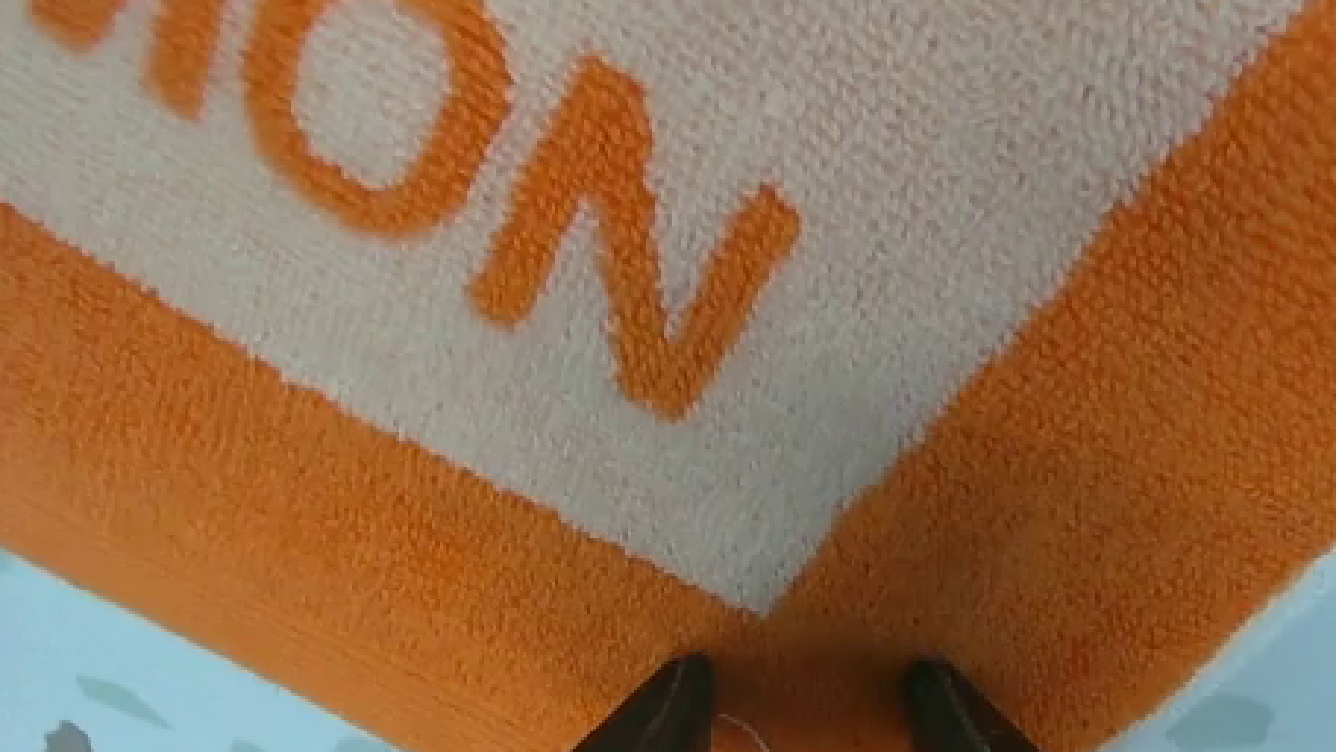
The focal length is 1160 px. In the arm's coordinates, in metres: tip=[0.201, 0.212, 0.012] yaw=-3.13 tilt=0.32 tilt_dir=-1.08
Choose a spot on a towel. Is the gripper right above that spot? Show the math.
Towel: at (485, 274)
Going straight down, the gripper lands at: (809, 682)
Gap right in the picture ≈ -0.034 m
Gap up in the picture ≈ 0.054 m
Picture right, in the arm's axes = (cos(yaw), sin(yaw)) = (cos(-3.13), sin(-3.13)) = (-1.000, -0.012)
Picture up, in the arm's axes = (-sin(yaw), cos(yaw)) = (0.012, -1.000)
Move = gap right × picture right + gap up × picture up = -0.034 × (-1.000, -0.012) + 0.054 × (0.012, -1.000) = (0.035, -0.054) m
New position = tip + move = (0.201, 0.212) + (0.035, -0.054) = (0.236, 0.158) m
Length of the move = √(0.035² + (-0.054)²) = 0.064 m
Lined up (within 0.02 m)? 0.064 ≥ 0.02, so no
